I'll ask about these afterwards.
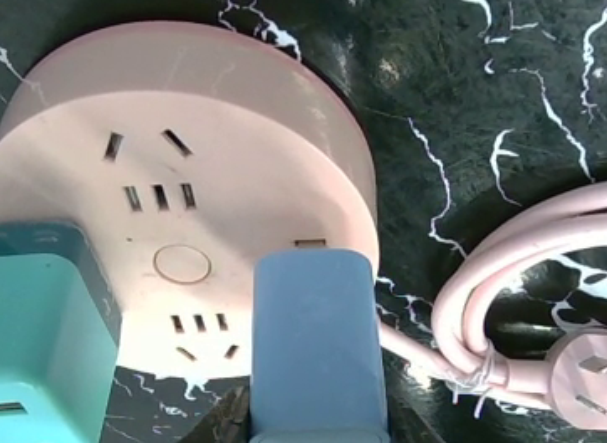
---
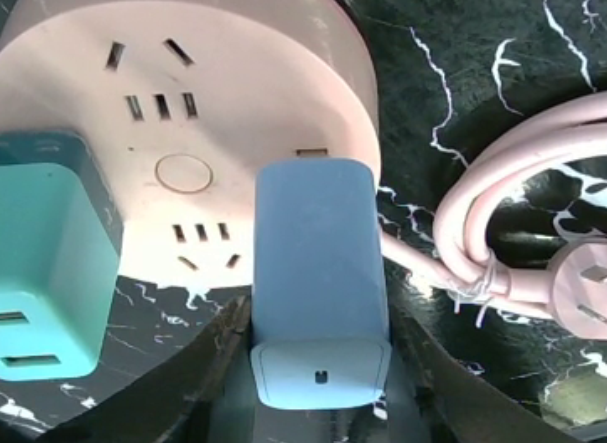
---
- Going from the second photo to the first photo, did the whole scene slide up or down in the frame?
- down
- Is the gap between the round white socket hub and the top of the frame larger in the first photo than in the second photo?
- yes
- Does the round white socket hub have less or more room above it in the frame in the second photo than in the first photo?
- less
